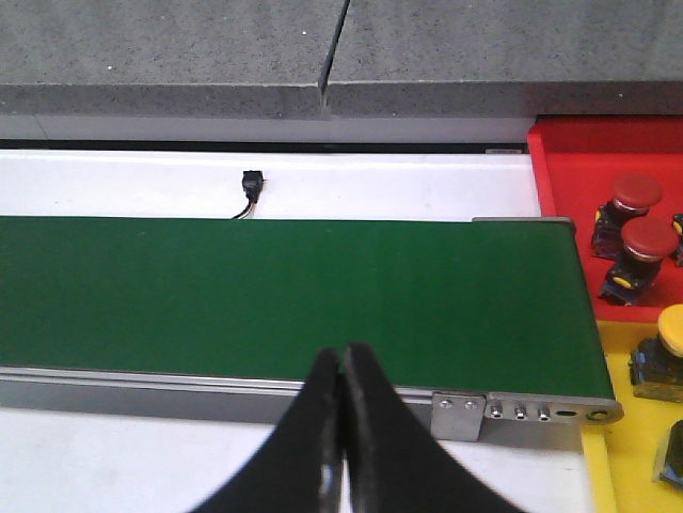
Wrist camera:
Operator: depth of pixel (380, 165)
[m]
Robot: It's roughly 0.591 m from the lens.
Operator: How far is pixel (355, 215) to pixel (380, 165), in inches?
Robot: Best guess: 3.2 in.
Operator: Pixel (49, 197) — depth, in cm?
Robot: 61.0 cm from the camera.
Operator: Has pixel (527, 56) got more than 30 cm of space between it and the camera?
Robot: yes
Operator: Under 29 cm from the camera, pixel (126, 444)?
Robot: no
